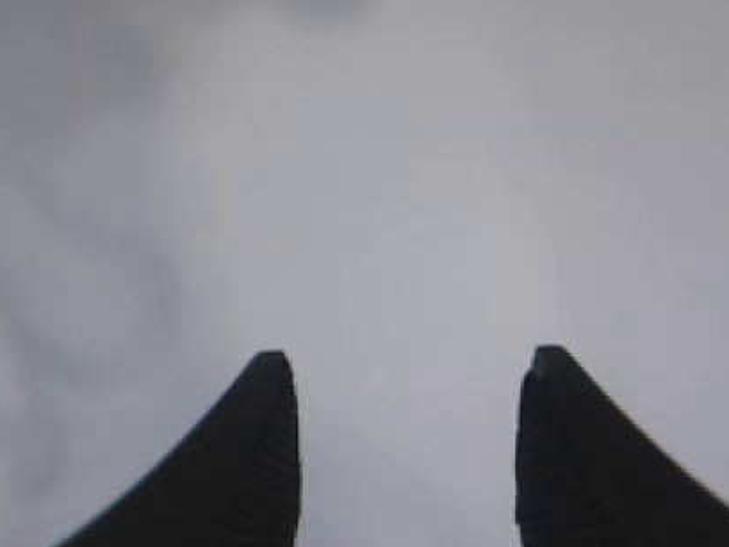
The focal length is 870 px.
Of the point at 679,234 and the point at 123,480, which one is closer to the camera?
the point at 679,234

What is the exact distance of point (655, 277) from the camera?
27.2 cm

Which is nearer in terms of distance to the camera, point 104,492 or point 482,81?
point 482,81

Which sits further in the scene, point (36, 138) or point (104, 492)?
point (104, 492)

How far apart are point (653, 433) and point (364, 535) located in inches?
3.96

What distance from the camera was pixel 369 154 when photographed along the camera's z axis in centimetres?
26.0

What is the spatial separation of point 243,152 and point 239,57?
0.091ft

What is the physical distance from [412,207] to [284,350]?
0.199 feet

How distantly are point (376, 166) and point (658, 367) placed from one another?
4.42 inches

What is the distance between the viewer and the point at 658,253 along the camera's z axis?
0.885 feet

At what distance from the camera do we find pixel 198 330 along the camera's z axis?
10.90 inches

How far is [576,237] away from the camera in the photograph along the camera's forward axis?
0.880ft

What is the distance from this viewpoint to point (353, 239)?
268mm

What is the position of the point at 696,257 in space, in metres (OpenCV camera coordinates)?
(0.104, -0.005, 0.270)

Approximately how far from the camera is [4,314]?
275 mm

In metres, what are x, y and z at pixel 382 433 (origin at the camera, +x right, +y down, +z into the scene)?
(0.006, 0.051, 0.288)

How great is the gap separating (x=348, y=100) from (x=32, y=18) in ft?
0.299

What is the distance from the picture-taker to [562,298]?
27.4cm

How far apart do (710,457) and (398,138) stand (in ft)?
0.487

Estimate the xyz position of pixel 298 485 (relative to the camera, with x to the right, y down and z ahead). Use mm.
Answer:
(-9, 28, 119)

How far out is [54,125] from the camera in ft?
0.845
